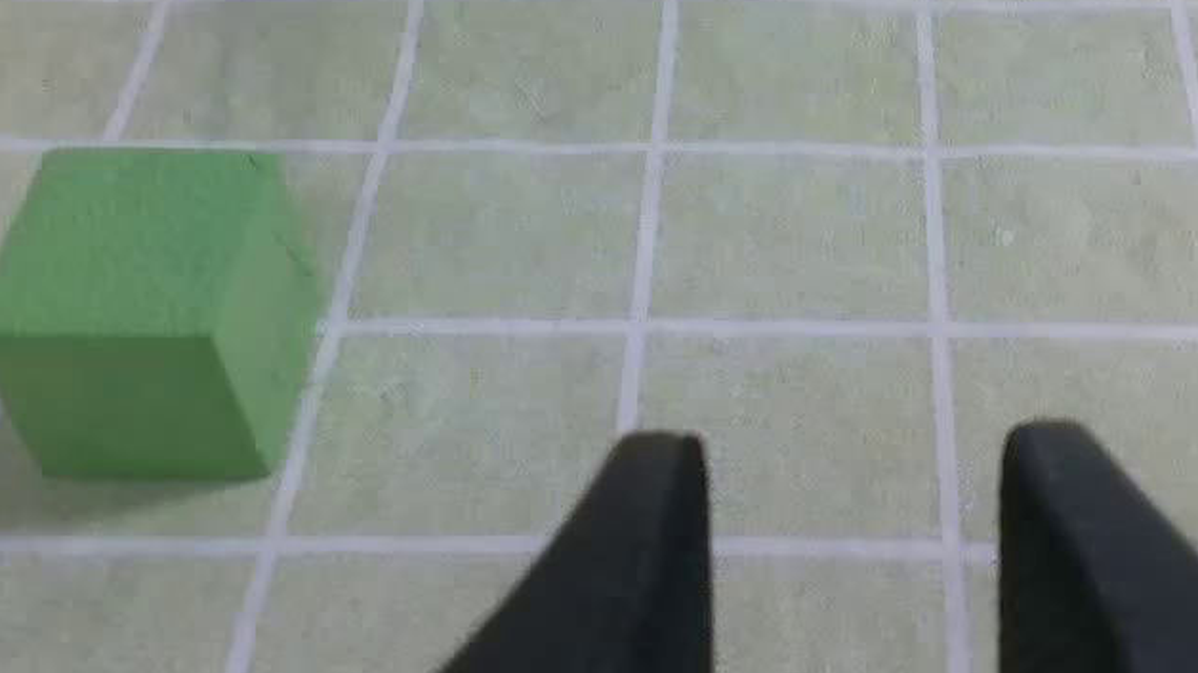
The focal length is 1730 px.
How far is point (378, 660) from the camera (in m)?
0.23
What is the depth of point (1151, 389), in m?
0.27
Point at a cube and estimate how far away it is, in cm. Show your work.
Pixel: (138, 332)
Opposite edges: (141, 479), (148, 149)
Size in pixels = sqrt((148 - 141)^2 + (479 - 149)^2) = 330 px
True size: about 4.8 cm
Depth = focal length * true size / size in pixels = 1730 * 4.8 / 330 = 25.2 cm
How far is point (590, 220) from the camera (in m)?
0.29
